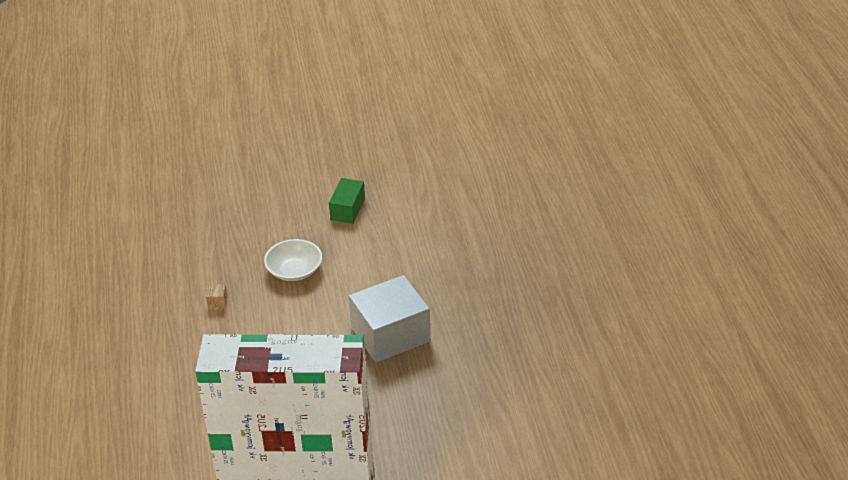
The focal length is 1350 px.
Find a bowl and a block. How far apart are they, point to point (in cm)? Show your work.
Bowl: pixel (293, 259), depth ~ 203.7 cm
Block: pixel (347, 200), depth ~ 208.9 cm
Offset in the image plane ~ 12.0 cm
Depth offset = 208.9 - 203.7 = 5.2 cm
Total distance = sqrt(offset in the image plane**2 + depth offset**2) = sqrt(12.0**2 + 5.2**2) = 13.1 cm
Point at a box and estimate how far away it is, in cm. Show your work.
Location: (390, 318)
Opposite edges: (355, 331), (425, 304)
Apparent size = sqrt((425 - 355)**2 + (331 - 304)**2) = 75 px
Physical size ~ 10.8 cm
Depth = focal length * physical size / apparent size = 1350 * 10.8 / 75 = 194.4 cm
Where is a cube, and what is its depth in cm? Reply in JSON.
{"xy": [216, 296], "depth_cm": 194.9}
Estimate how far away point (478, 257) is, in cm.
203.6
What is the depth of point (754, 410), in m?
1.794
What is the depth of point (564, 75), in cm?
239.0
